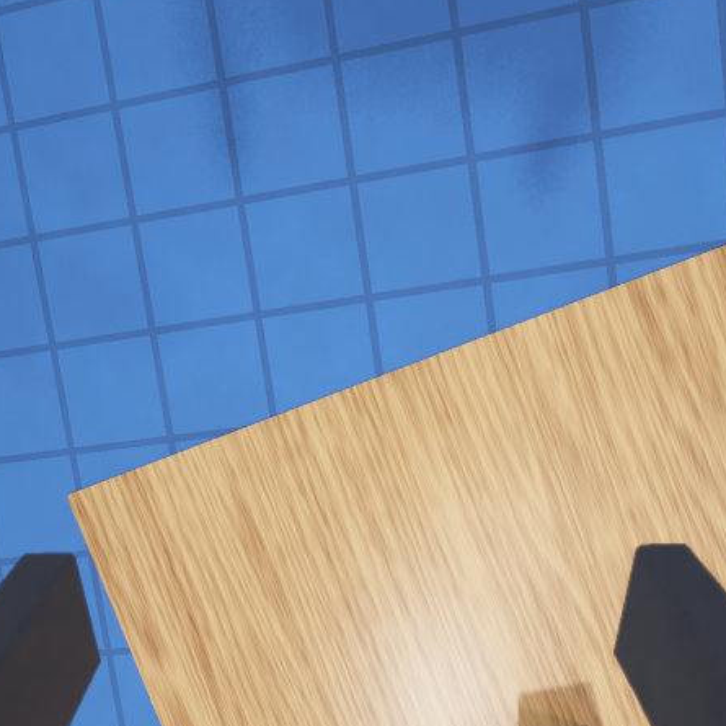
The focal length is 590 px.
Current distance from fingertips to pixel (415, 232), in centimeters?
15.7

Current distance from fingertips to pixel (547, 529), in centimeters?
14.6

